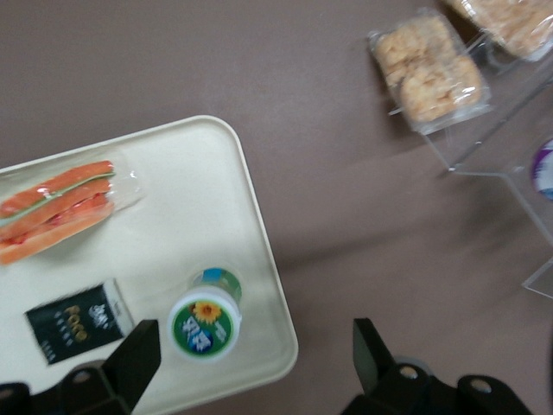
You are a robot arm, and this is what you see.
Q1. To aim straight at the tray near (194, 220), how far up or down in the tool frame should the gripper travel (centimeters)? Use a full sentence.
A1. To line the gripper up with the tray near (194, 220) in its own frame, it must move 1.9 cm up.

Q2. How far to the side of the end effector does the tray near (194, 220) lie (centimeters)? Use a full sentence.
A2. Lining my fingers up with the tray near (194, 220) takes a sideways move of 7.3 cm left.

Q3. How far ahead along the tool axis is the tray near (194, 220) from the TCP (centimeters)? Use a full sentence.
A3. Ignoring sideways offset, the tray near (194, 220) is ahead of the fingertips along the gripper's pointing direction by 16.9 cm.

